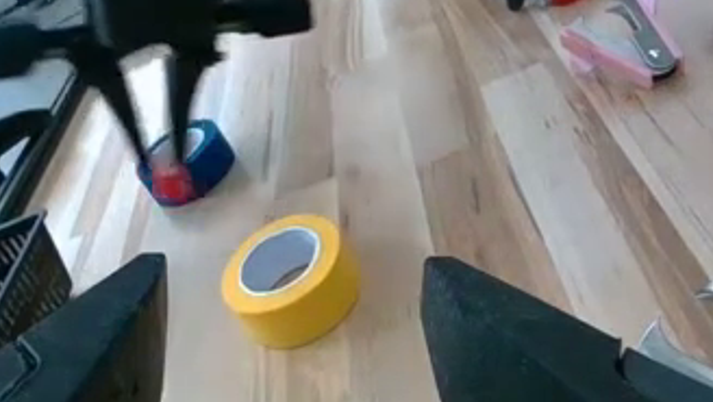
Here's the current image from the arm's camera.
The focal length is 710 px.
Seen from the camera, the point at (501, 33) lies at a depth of 44 cm.
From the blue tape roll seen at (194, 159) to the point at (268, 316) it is 17 cm.
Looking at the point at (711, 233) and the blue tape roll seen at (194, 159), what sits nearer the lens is the point at (711, 233).
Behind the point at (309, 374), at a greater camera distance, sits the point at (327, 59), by 22 cm.
